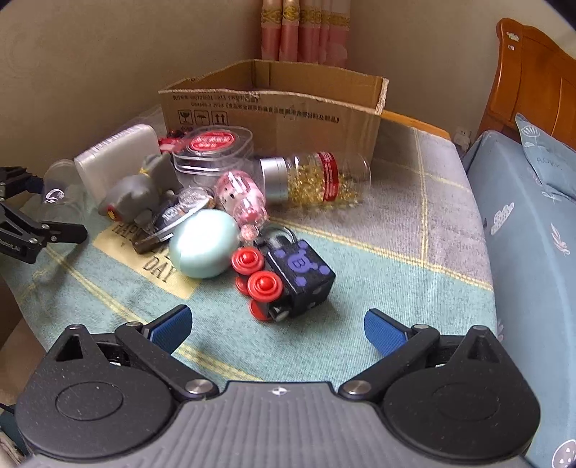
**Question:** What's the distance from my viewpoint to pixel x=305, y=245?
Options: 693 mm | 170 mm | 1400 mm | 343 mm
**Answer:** 170 mm

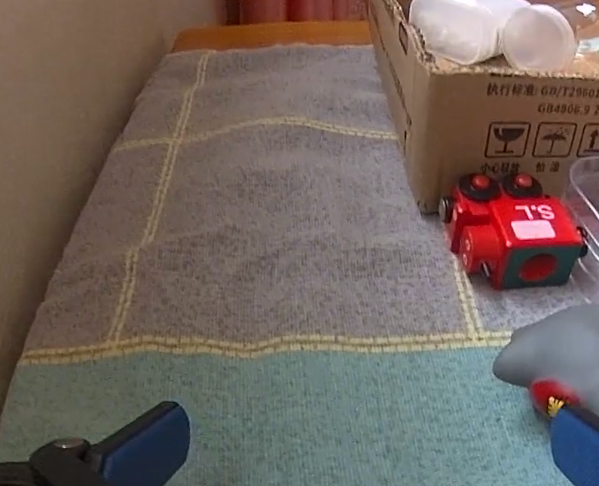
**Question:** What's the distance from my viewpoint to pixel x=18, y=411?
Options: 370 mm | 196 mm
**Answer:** 196 mm

